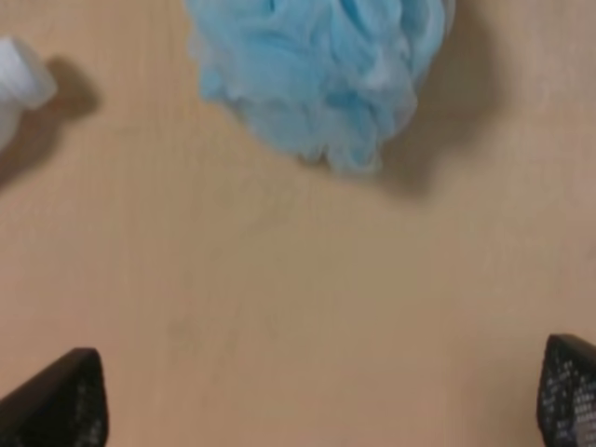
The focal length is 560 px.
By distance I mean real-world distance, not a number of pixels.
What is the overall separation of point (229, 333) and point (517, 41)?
0.790 feet

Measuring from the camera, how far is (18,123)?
13.69 inches

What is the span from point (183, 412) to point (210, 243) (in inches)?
4.10

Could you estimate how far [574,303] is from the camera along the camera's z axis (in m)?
0.337

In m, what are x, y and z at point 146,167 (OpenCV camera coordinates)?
(-0.091, -0.036, 0.342)

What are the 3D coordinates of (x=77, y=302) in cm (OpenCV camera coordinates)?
(-13.3, 4.6, 34.4)

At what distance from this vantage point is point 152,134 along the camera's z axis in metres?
0.343

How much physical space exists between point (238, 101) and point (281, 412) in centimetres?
18.5

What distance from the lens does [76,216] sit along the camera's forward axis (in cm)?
34.4

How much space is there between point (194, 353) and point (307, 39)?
19.3cm

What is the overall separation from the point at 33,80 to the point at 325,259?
0.197 m

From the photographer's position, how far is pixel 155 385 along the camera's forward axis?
0.344 m

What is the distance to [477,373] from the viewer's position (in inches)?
13.26

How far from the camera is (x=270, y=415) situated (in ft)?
1.116

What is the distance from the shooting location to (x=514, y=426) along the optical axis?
0.337m

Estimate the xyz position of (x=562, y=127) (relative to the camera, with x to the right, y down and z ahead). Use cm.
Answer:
(15.5, -5.8, 32.8)

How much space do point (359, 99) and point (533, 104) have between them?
0.115 m

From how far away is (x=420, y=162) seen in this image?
1.083 feet
